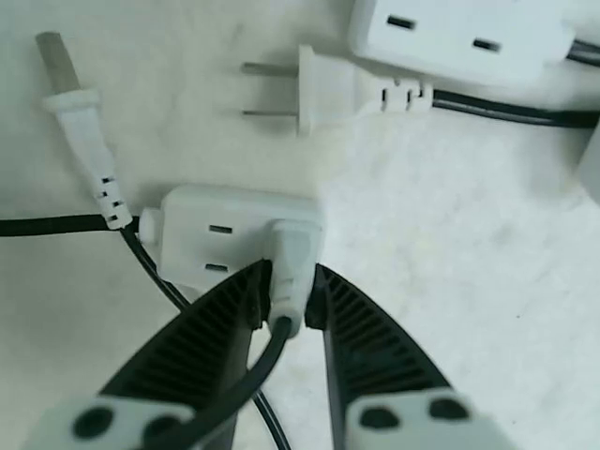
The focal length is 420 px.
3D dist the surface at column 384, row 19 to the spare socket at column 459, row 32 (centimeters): 2.0
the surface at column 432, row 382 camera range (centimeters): 8.4
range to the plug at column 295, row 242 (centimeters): 12.6
